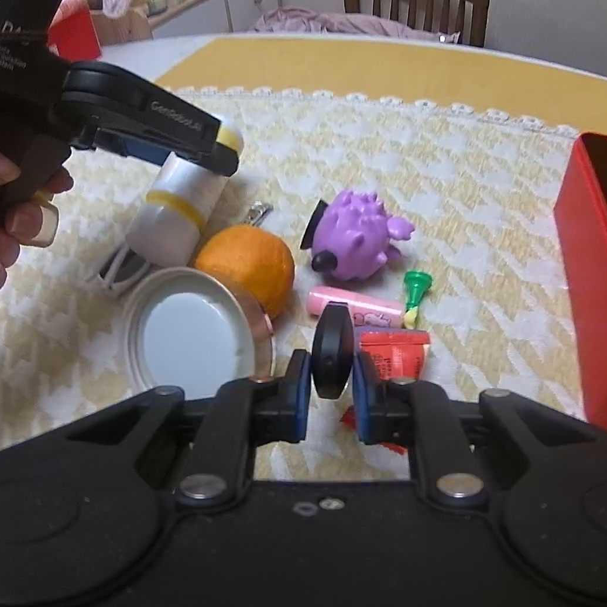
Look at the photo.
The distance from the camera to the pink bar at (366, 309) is 228 mm.
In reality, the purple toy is 54 mm wide.
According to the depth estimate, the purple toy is 230 mm from the camera.
